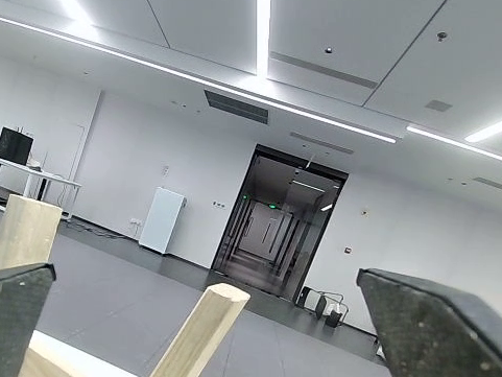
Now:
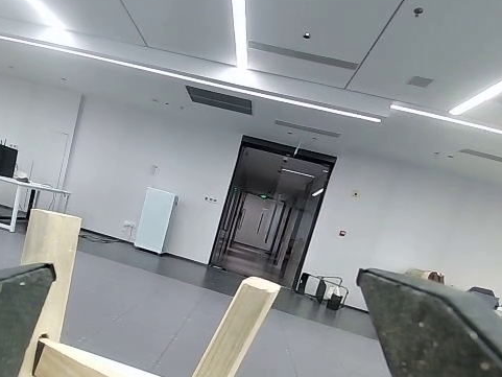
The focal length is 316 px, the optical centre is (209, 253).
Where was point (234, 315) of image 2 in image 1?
[195, 322]
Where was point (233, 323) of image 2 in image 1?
[193, 330]
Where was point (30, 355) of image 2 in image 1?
out of view
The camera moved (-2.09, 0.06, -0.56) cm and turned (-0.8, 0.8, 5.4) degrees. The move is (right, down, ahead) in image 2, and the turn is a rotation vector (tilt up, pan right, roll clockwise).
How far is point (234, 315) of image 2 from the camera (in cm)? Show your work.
Match in image 1: (195, 322)
Lens distortion: small
Without the rotation = (195, 322) rotated by (0.8, -0.8, -5.4) degrees = (197, 319)
Parallax in x = 197 − 234 = -37 px
Pixels from centre = 197 − 209 = -12 px
Depth = (focal length × move right − pixels from centre × move ahead) ÷ parallax = (316 × (-2.09) − (-12) × (-0.56)) ÷ (-37) = (-660.44 − 6.72) ÷ (-37) = -667.16 ÷ (-37) = 18.0 cm
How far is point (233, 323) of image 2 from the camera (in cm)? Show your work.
Match in image 1: (193, 330)
Lens distortion: small
Without the rotation = (193, 330) rotated by (0.8, -0.8, -5.4) degrees = (196, 327)
Parallax in x = 196 − 233 = -37 px
Pixels from centre = 196 − 209 = -13 px
Depth = (focal length × move right − pixels from centre × move ahead) ÷ parallax = (316 × (-2.09) − (-13) × (-0.56)) ÷ (-37) = (-660.44 − 7.28) ÷ (-37) = -667.72 ÷ (-37) = 18.0 cm
